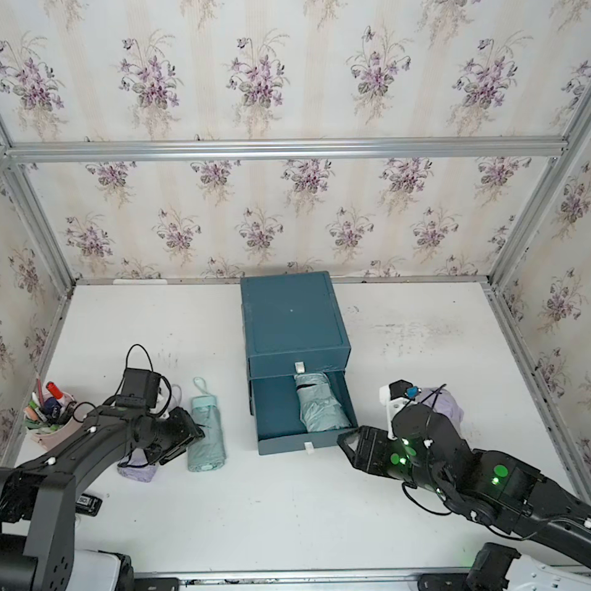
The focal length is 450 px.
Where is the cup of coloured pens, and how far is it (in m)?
(46, 402), 0.878 m
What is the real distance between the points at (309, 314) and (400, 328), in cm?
36.9
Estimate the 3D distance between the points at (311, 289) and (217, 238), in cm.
38.0
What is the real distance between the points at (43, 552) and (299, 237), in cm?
91.9
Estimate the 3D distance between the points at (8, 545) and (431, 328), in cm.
98.3
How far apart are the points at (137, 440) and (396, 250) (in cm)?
85.2
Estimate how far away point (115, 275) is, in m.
1.252
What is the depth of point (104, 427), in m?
0.613
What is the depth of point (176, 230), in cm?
115.6
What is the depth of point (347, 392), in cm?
85.7
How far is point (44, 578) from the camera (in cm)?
42.1
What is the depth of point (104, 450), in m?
0.584
